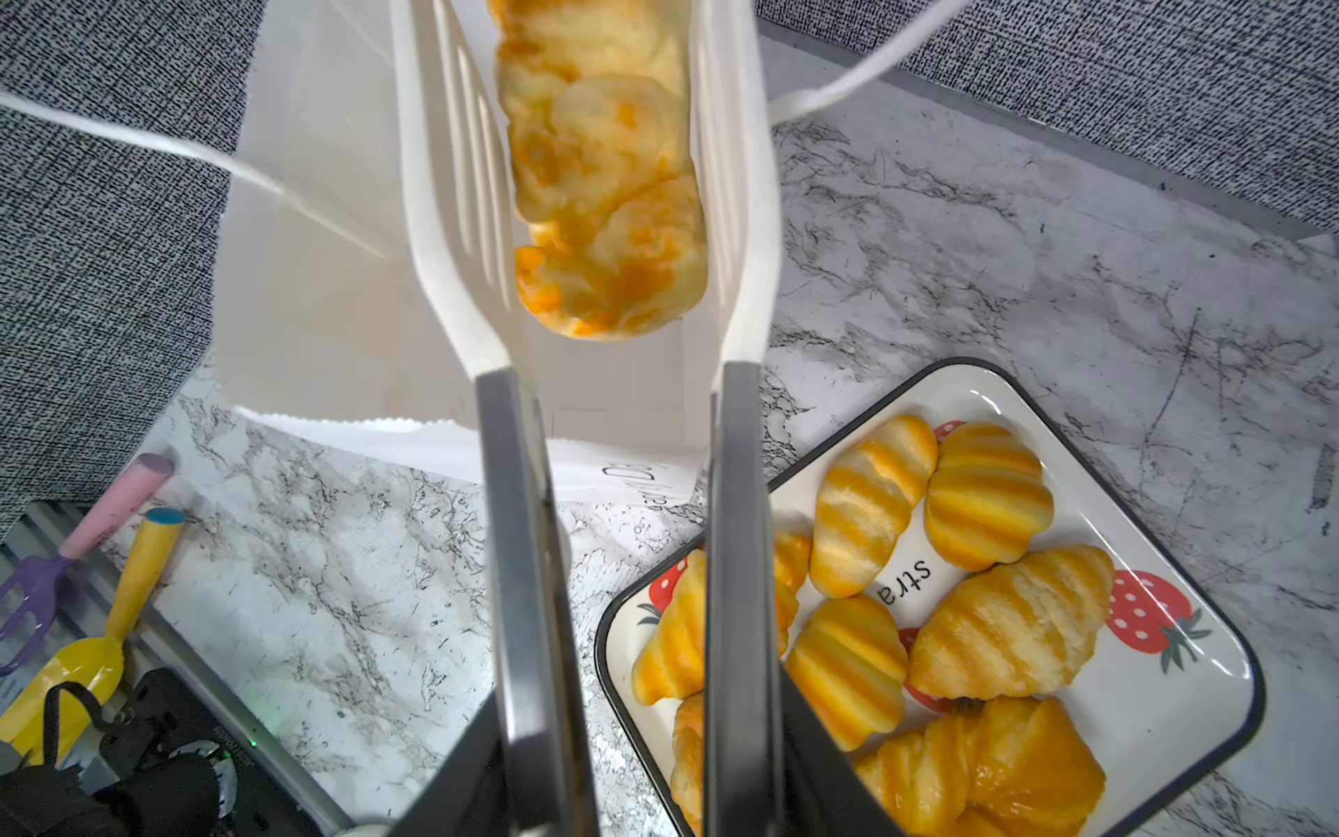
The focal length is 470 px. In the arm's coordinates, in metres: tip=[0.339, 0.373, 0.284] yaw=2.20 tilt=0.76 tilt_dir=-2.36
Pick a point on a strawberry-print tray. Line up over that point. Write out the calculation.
Strawberry-print tray: pixel (1188, 689)
Spot straight below the gripper: (690, 582)
Error right in the image ≈ 0.308 m
Error up in the image ≈ -0.059 m
Image right, in the arm's axes = (cos(yaw), sin(yaw)) = (cos(2.20), sin(2.20)) = (-0.589, 0.808)
Image up, in the arm's axes = (-sin(yaw), cos(yaw)) = (-0.808, -0.589)
Move = error right × image right + error up × image up = 0.308 × (-0.589, 0.808) + (-0.059) × (-0.808, -0.589) = (-0.134, 0.284) m
New position = tip + move = (0.339, 0.373) + (-0.134, 0.284) = (0.205, 0.657) m
Distance to move = √((-0.134)² + 0.284²) = 0.314 m
Lined up before the move (within 0.02 m)? 0.314 ≥ 0.02, so no
